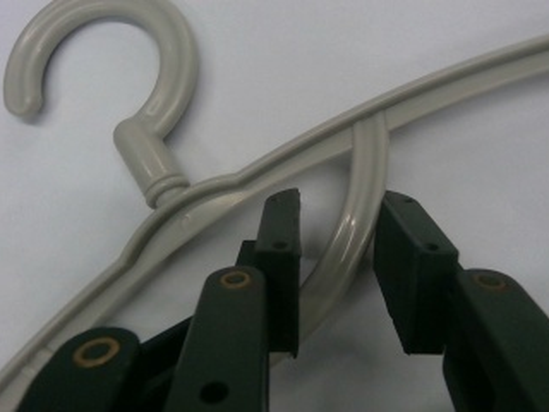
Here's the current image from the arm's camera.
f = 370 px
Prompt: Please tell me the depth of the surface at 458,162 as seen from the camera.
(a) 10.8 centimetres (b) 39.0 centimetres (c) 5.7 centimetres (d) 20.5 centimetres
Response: a

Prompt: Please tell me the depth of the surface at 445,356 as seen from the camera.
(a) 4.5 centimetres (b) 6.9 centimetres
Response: b

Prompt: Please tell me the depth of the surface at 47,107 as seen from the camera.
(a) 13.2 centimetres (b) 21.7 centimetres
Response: a

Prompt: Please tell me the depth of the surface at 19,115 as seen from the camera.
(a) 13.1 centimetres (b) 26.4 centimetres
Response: a

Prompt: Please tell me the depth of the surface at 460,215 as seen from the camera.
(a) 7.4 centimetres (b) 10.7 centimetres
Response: b

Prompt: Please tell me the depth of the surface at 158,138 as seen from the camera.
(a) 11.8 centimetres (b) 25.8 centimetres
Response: a

